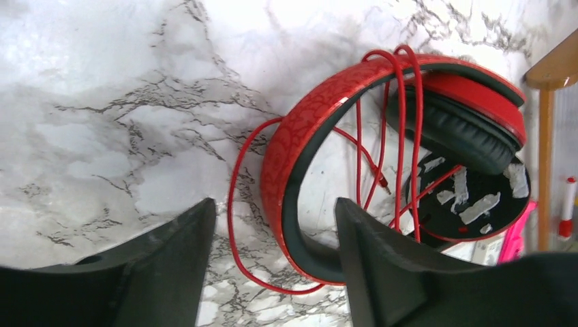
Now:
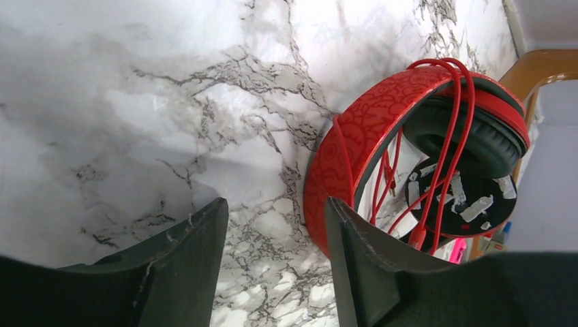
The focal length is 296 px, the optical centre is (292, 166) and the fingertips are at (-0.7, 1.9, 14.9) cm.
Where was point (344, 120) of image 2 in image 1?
[283, 124]
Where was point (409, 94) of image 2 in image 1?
[337, 93]
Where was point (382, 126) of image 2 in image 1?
[304, 130]
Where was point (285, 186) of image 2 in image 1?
[236, 190]
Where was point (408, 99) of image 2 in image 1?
[334, 100]
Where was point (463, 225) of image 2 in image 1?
[460, 228]
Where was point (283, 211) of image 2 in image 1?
[239, 213]
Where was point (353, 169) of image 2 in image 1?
[279, 173]
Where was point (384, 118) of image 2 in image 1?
[308, 122]
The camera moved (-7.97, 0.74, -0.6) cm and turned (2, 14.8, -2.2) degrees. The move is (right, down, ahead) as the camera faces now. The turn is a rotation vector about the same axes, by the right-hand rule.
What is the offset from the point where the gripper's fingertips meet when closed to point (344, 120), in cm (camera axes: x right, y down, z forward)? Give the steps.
Match in image 1: (283, 124)
Lens distortion: small
With the camera's turn undone = (283, 124) rotated by (-2, -14.8, 2.2) degrees = (206, 131)
Disparity in x = 206 − 344 = -138 px
Pixels from centre = 206 − 292 = -86 px
Depth = (focal length × move right − pixels from centre × move ahead) / disparity = (296 × (-7.97) − (-86) × (-0.6)) / (-138) = (-2359.12 − 51.6) / (-138) = -2410.72 / (-138) = 17.5 cm
Right of the camera = (x − centre x) × depth / focal length = (344 − 292) × 17.5 / 296 = 3.1 cm
Down from the camera = (y − centre y) × depth / focal length = (120 − 166) × 17.5 / 296 = -2.7 cm
From the fingertips = (right, down, depth) − fingertips = (3.1, -2.7, 17.5) − (-0.7, 1.9, 14.9) = (3.8, -4.6, 2.6) cm
If I closed now, would that point be between the fingertips? no
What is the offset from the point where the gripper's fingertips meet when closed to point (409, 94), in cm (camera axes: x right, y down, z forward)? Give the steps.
Match in image 1: (337, 93)
Lens distortion: small
With the camera's turn undone = (337, 93) rotated by (-2, -14.8, 2.2) degrees = (263, 105)
Disparity in x = 263 − 409 = -146 px
Pixels from centre = 263 − 292 = -29 px
Depth = (focal length × move right − pixels from centre × move ahead) / disparity = (296 × (-7.97) − (-29) × (-0.6)) / (-146) = (-2359.12 − 17.4) / (-146) = -2376.52 / (-146) = 16.3 cm
Right of the camera = (x − centre x) × depth / focal length = (409 − 292) × 16.3 / 296 = 6.4 cm
Down from the camera = (y − centre y) × depth / focal length = (94 − 166) × 16.3 / 296 = -4.0 cm
From the fingertips = (right, down, depth) − fingertips = (6.4, -4.0, 16.3) − (-0.7, 1.9, 14.9) = (7.1, -5.9, 1.4) cm
If I closed now, would that point be between the fingertips? no
